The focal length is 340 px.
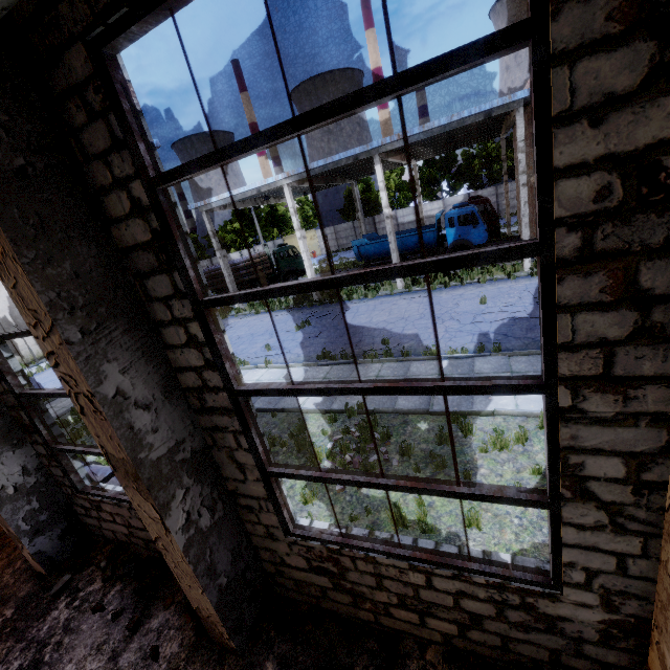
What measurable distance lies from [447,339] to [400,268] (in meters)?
10.9

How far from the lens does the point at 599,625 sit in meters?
2.92

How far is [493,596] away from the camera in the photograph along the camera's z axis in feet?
10.6

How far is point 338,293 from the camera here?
2403 cm

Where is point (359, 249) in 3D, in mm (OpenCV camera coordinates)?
(1740, -6033, 23688)

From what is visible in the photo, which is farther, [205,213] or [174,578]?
[205,213]

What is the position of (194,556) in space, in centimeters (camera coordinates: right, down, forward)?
(-154, 242, 365)

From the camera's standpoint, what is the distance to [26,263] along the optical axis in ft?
8.32

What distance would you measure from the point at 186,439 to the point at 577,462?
11.9 feet

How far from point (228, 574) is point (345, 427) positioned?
5.19 meters

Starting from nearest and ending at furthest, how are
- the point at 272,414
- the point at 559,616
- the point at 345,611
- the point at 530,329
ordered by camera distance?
the point at 559,616 < the point at 345,611 < the point at 272,414 < the point at 530,329

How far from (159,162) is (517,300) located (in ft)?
48.2

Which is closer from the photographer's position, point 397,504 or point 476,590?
point 476,590

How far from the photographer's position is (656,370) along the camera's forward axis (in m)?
1.98

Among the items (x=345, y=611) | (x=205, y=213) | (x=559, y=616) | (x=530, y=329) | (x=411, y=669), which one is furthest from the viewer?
(x=205, y=213)

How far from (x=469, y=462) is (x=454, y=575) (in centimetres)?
389

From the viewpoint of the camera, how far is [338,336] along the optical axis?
15727mm

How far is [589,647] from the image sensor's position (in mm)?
3059

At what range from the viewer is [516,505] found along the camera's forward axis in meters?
2.76

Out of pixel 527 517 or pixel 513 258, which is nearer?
pixel 513 258

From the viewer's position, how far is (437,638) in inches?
152

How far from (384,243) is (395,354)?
41.3ft

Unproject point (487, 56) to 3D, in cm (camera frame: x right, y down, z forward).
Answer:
(78, -143, 172)
